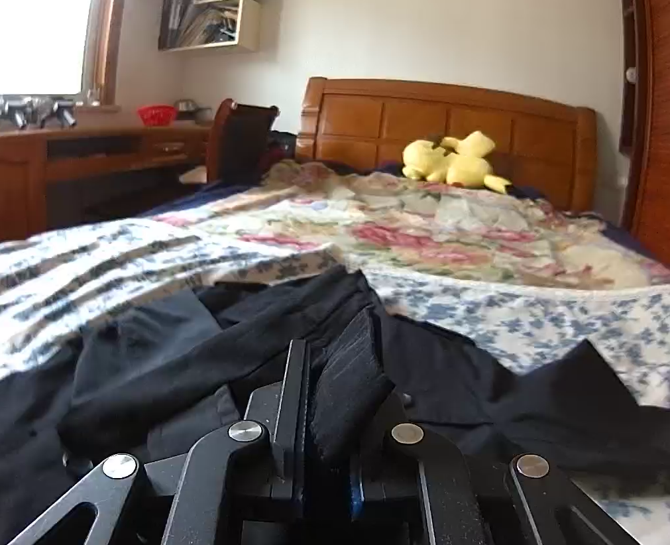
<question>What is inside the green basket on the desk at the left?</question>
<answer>The basket on the desk is red, not green, and its contents can't be made out.</answer>
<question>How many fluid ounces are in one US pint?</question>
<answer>There are 16 US fluid ounces in one US pint.</answer>
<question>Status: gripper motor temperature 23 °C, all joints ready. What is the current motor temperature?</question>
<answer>23 °C</answer>
<question>What distance is pixel (190, 25) from the camera at? Spell it out.</question>
<answer>One hundred eighty-eight centimetres.</answer>
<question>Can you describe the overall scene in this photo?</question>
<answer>This is a bedroom seen from just above a bed, with a black gripper holding part of a dark garment in the foreground. The bed has floral covers, a wooden headboard and yellow plush at its far end. A wooden desk stands by a bright window on the left, with a shelf mounted on the wall.</answer>
